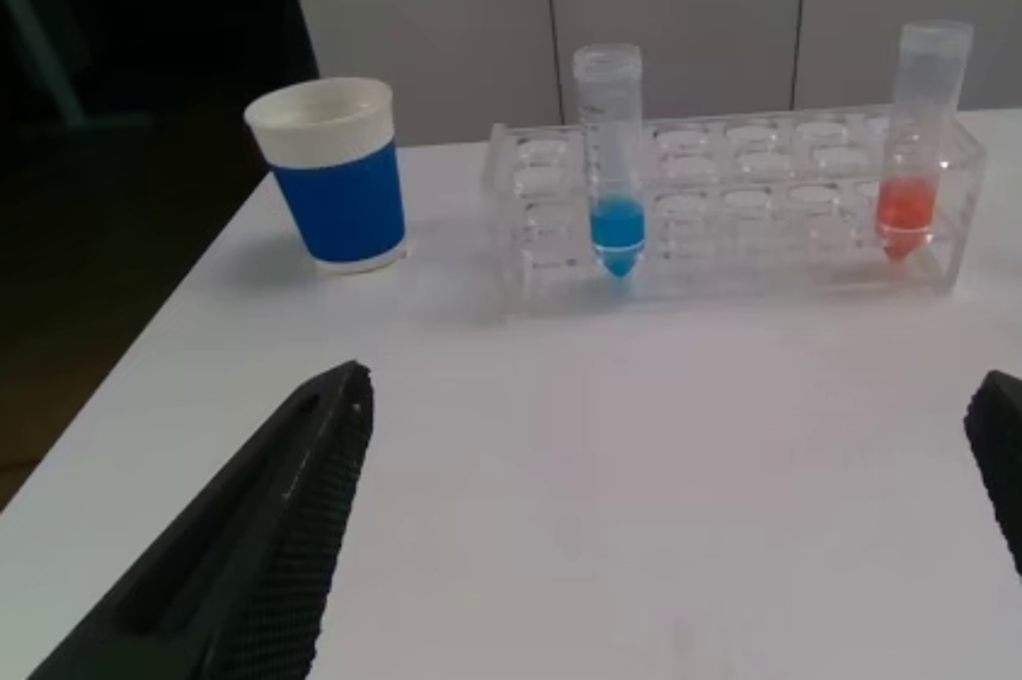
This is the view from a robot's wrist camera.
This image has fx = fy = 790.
Q1. Determine the physical width of the cup seen at (323, 182). Answer in millimeters.
A1. 63 millimeters

Q2. What's the camera depth reading for the cup seen at (323, 182) in millimeters?
A2. 418 millimeters

Q3. How long is the cup seen at (323, 182) in reality in millimeters?
A3. 109 millimeters

